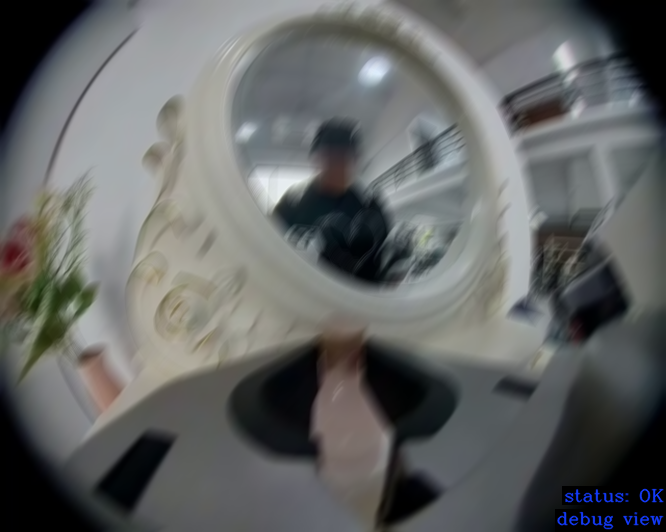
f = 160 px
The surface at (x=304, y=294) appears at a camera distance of 13.9 centimetres.
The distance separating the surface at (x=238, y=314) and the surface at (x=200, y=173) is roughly 13.7 centimetres.
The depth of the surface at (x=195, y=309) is 11.2 centimetres.
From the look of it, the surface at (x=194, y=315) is 11.1 centimetres from the camera.
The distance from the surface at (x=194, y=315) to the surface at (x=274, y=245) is 10.0 centimetres.
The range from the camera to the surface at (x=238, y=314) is 13.2 centimetres.
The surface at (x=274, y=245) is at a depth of 13.2 centimetres.
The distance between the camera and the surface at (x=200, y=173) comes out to 10.4 centimetres.
